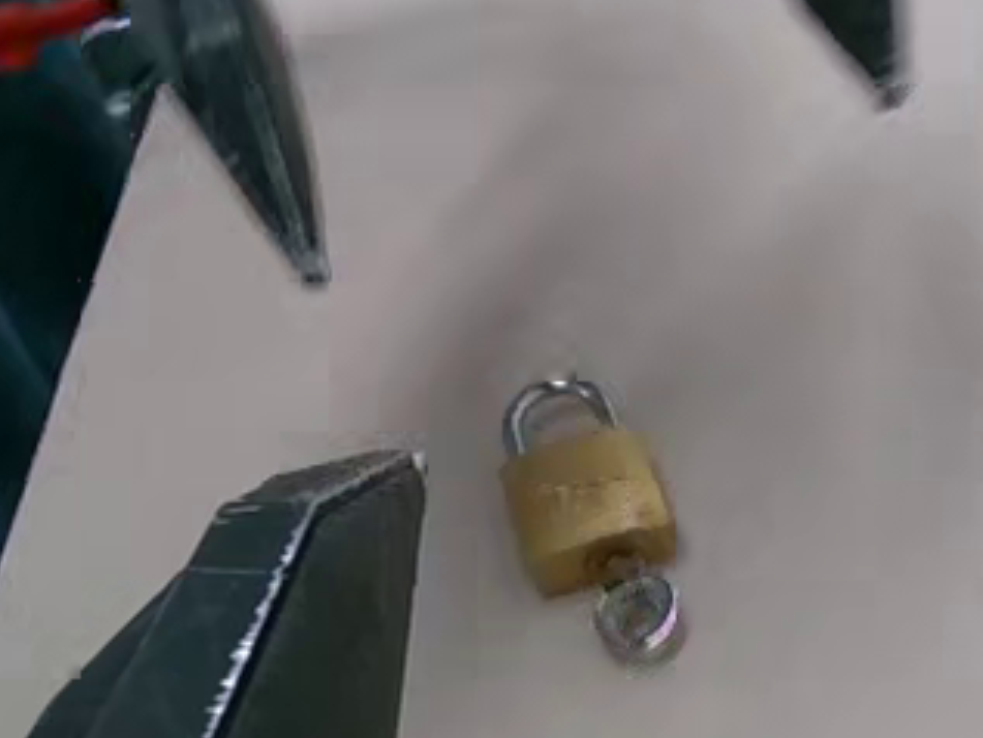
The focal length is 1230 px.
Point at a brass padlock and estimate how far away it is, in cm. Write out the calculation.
Position in the image: (590, 506)
Opposite edges: (509, 504), (650, 457)
Apparent size = √((650 - 509)² + (504 - 457)²) = 149 px
Real size ≈ 2.5 cm
Depth = focal length · real size / apparent size = 1230 · 2.5 / 149 = 20.6 cm
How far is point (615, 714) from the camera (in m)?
0.18
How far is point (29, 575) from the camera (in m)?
0.23
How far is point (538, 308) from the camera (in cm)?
25.1
